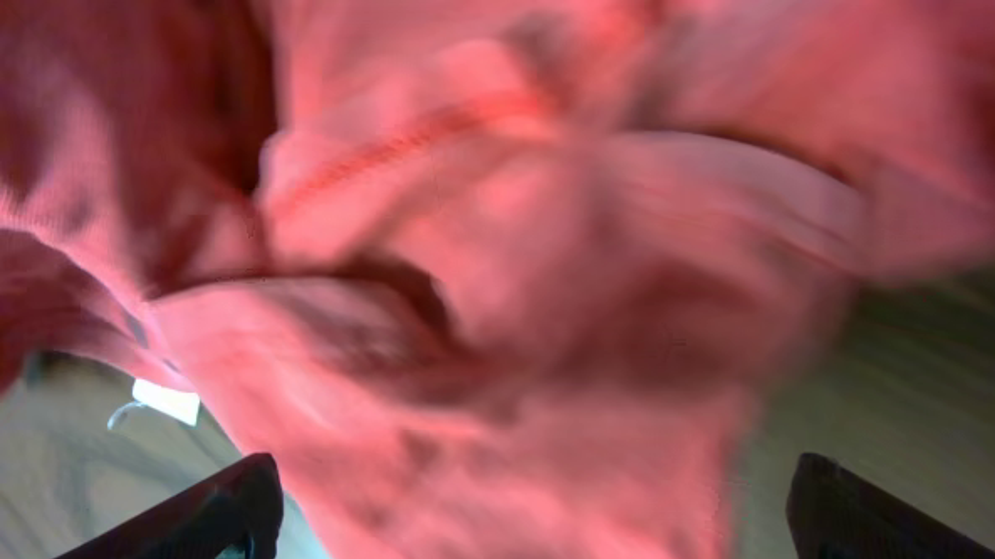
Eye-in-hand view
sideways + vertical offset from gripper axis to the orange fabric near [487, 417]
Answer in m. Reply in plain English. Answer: Move 0.013 m to the left and 0.027 m down.
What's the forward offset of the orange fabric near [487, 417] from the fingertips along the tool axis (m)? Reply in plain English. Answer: 0.060 m from the fingertips.
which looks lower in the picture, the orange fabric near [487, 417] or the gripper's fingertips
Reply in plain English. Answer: The gripper's fingertips are lower in the picture.
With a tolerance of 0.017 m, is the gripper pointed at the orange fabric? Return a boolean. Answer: False
